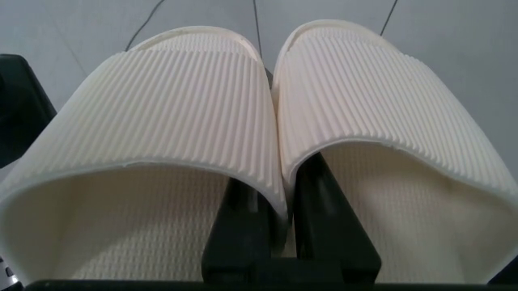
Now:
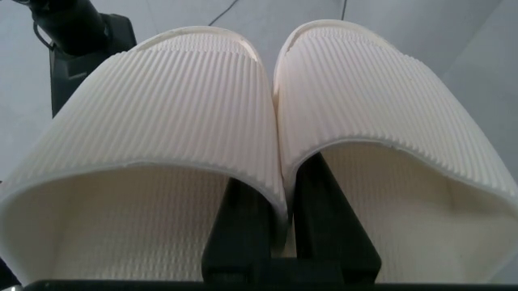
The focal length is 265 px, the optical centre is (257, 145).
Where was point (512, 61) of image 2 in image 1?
[413, 44]
